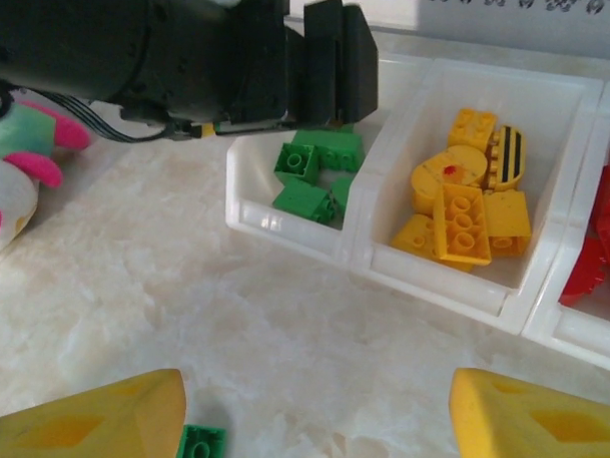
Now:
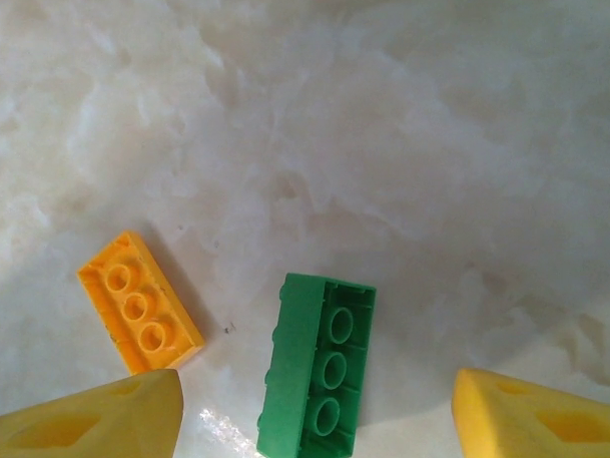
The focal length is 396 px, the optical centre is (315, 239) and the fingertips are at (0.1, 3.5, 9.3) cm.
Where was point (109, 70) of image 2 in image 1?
[89, 310]
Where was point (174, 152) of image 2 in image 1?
[122, 358]
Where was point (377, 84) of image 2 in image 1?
[234, 311]
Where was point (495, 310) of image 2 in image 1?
[291, 436]
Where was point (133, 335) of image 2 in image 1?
out of view
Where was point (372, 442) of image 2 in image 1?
out of view
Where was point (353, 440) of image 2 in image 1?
out of view
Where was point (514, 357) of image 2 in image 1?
out of view
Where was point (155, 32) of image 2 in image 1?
[118, 287]
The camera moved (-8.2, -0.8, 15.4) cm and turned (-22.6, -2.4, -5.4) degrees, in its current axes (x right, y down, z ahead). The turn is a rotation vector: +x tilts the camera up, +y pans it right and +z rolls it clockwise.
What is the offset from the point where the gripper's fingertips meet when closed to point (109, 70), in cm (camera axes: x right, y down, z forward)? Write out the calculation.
Match in image 1: (89, 310)
Lens distortion: small
Corrected for the turn = (89, 310) rotated by (22.6, 2.4, 5.4) degrees = (109, 131)
Disparity in y = 131 − 70 = 61 px
Pixels from centre = 131 − 239 = -108 px
Depth = (focal length × move down − pixels from centre × move ahead) / disparity = (396 × (-0.8) − (-108) × 15.4) / 61 = (-316.8 − (-1663.2)) / 61 = 1346.4 / 61 = 22.1 cm
Right of the camera ≈ -11.7 cm
Down from the camera ≈ -9.5 cm
Offset = (right, down, depth) − fingertips = (-11.7, -9.5, 22.1) − (0.1, 3.5, 9.3) = (-11.8, -13.0, 12.8) cm
Between the fingers? no
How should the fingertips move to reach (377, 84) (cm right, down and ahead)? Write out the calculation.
Match in image 1: (234, 311)
Lens distortion: small
Corrected for the turn = (234, 311) rotated by (22.6, 2.4, 5.4) degrees = (252, 146)
Disparity in x = 252 − 377 = -125 px
Pixels from centre = 252 − 315 = -63 px
Depth = (focal length × move right − pixels from centre × move ahead) / disparity = (396 × (-8.2) − (-63) × 15.4) / (-125) = (-3247.2 − (-970.2)) / (-125) = -2277 / (-125) = 18.2 cm
Right of the camera = (x − centre x) × depth / focal length = (377 − 315) × 18.2 / 396 = 2.8 cm
Down from the camera = (y − centre y) × depth / focal length = (84 − 239) × 18.2 / 396 = -7.1 cm
Offset = (right, down, depth) − fingertips = (2.8, -7.1, 18.2) − (0.1, 3.5, 9.3) = (2.7, -10.6, 8.9) cm
Between the fingers? no
